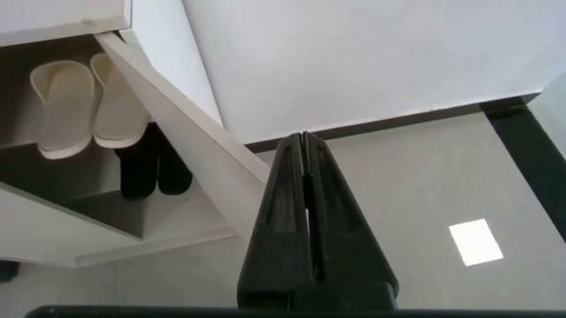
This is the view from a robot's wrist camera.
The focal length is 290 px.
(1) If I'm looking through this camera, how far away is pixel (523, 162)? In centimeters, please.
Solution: I'd estimate 106.6 centimeters.
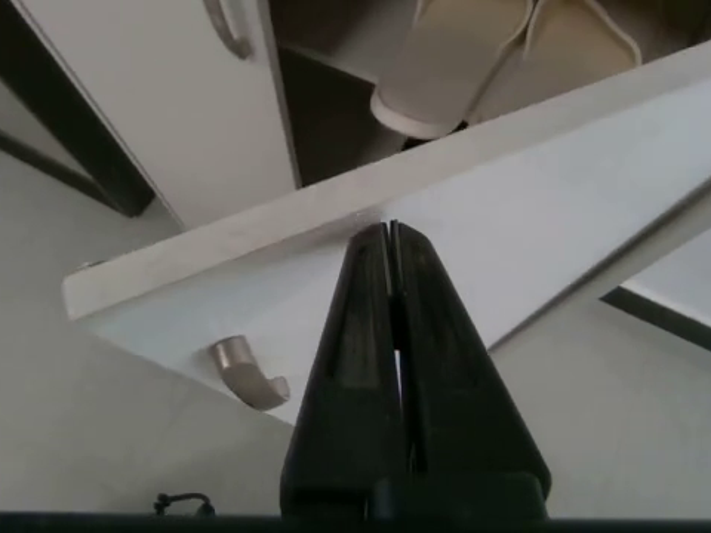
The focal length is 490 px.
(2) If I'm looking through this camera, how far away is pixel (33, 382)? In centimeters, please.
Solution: I'd estimate 101.9 centimeters.
